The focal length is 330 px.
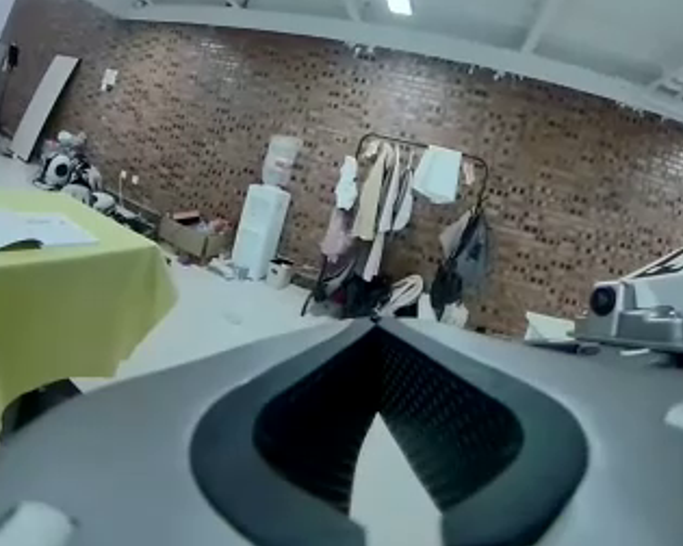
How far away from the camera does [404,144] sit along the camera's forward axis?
8.181ft

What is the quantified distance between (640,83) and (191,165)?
4.759 metres

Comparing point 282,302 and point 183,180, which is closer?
point 282,302

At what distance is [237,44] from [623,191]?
4.271 meters

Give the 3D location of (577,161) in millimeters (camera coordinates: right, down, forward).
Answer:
(2097, -861, 2370)

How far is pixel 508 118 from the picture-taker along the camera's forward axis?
244.9 cm

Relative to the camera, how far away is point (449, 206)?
2.756m

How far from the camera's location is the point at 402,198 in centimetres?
239.8

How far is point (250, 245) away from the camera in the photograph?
300.2 centimetres

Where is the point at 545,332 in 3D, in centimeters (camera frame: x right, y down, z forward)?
(79.3, 27.9, 122.0)

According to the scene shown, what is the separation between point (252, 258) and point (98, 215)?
6.274 ft

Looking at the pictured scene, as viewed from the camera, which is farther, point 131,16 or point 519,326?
point 131,16

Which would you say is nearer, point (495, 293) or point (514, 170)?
point (514, 170)

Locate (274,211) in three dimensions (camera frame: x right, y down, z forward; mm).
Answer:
(-613, -539, 2934)

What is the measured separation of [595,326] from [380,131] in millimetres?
2926

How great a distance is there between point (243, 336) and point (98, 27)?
17.204 feet

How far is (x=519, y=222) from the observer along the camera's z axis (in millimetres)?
2634

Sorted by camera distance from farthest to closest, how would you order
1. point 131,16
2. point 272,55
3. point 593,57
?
point 131,16 → point 272,55 → point 593,57

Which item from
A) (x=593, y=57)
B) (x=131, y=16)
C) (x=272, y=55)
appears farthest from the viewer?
(x=131, y=16)

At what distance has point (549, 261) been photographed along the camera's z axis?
2.643 m

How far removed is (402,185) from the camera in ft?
7.771

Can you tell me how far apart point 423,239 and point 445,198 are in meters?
0.595

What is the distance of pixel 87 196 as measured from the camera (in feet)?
8.433
